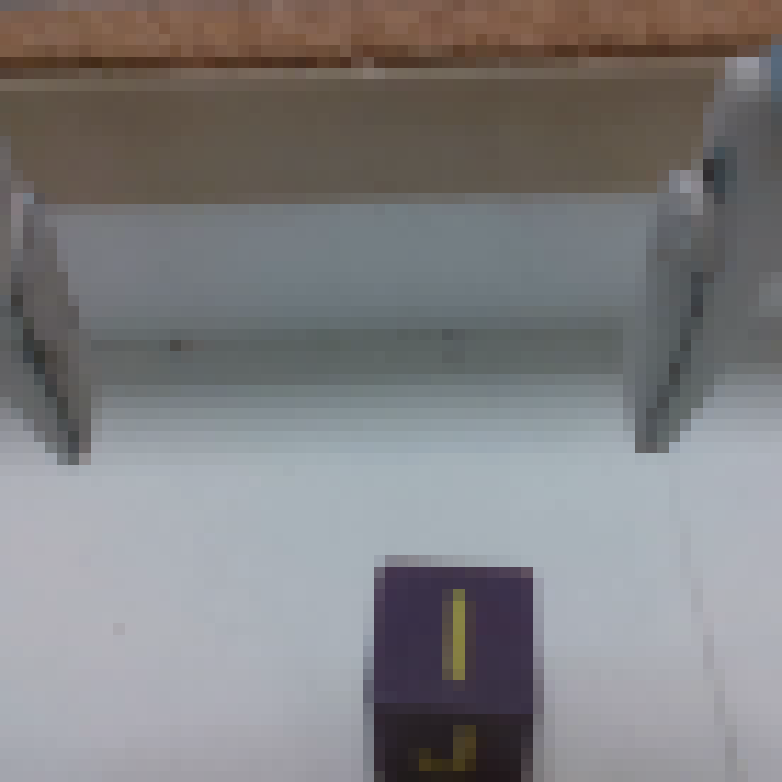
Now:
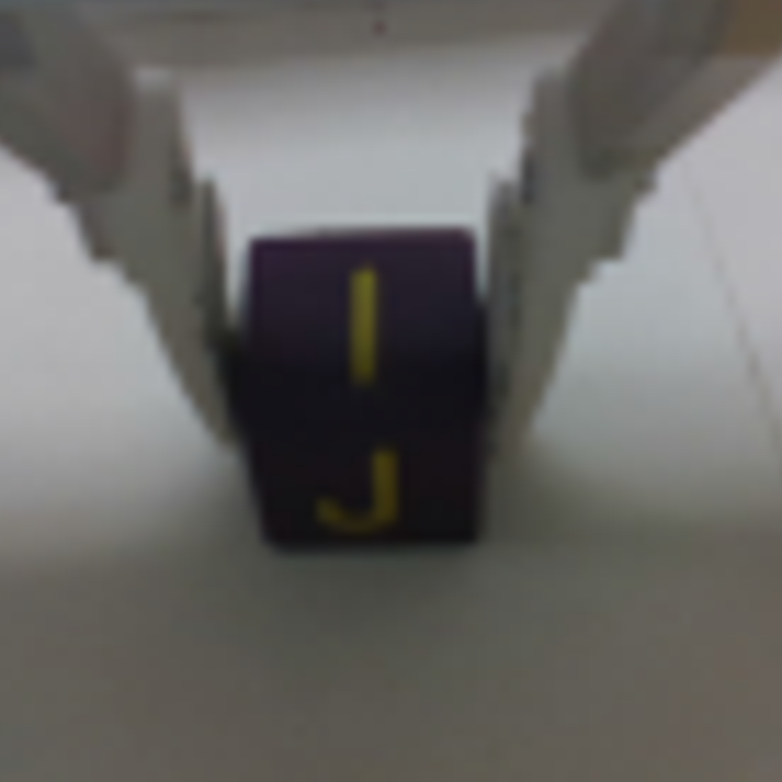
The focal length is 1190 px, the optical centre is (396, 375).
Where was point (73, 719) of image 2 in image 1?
out of view
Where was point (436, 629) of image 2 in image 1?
out of view
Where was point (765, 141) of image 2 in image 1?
[729, 469]
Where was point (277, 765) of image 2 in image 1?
out of view
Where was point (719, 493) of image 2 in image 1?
[676, 757]
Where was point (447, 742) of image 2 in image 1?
out of view
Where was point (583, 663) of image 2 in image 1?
out of view
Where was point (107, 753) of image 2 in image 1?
out of view
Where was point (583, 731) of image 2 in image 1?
out of view
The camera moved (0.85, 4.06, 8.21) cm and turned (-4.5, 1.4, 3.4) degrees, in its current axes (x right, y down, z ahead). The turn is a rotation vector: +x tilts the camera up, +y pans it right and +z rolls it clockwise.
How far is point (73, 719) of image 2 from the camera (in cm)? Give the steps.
In image 1: out of view, so can't triangulate
Depth ≈ 16.7 cm
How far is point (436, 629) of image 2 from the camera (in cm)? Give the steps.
In image 1: out of view, so can't triangulate
Depth ≈ 17.3 cm
